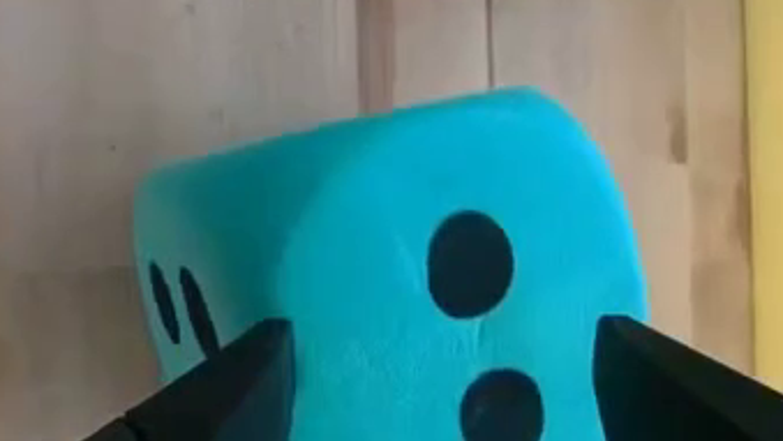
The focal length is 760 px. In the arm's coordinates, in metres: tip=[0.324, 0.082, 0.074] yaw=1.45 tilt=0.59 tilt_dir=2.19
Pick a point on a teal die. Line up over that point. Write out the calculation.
Teal die: at (393, 377)
Where the gripper would land: (411, 353)
Error right in the image ≈ -0.004 m
Error up in the image ≈ -0.003 m
Image right, in the arm's axes = (cos(yaw), sin(yaw)) = (cos(1.45), sin(1.45)) = (0.121, 0.993)
Image up, in the arm's axes = (-sin(yaw), cos(yaw)) = (-0.993, 0.121)
Move = error right × image right + error up × image up = -0.004 × (0.121, 0.993) + (-0.003) × (-0.993, 0.121) = (0.002, -0.004) m
New position = tip + move = (0.324, 0.082) + (0.002, -0.004) = (0.326, 0.078) m
Distance to move = √(0.002² + (-0.004)²) = 0.004 m
Lined up already (within 0.02 m)? 0.004 < 0.02, so yes
